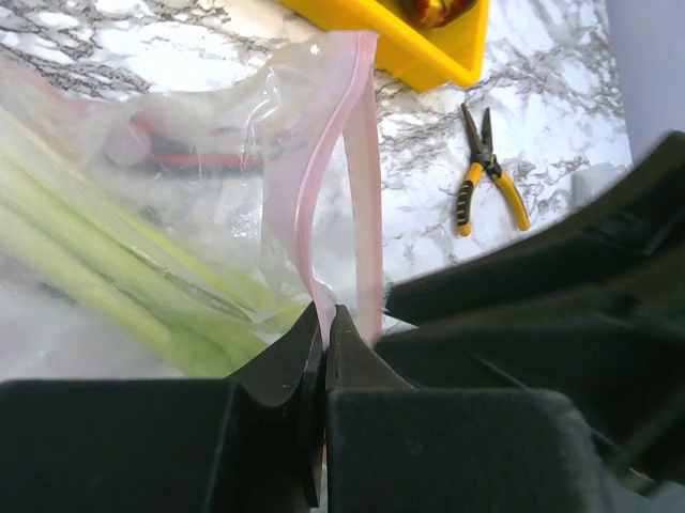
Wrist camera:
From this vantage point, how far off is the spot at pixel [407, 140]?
roughly 41 cm
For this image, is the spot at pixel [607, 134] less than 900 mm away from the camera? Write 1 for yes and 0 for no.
1
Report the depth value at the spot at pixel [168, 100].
roughly 29 cm
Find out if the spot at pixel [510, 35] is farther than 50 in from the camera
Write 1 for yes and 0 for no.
0
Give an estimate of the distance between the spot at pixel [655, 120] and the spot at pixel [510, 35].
roughly 35 cm
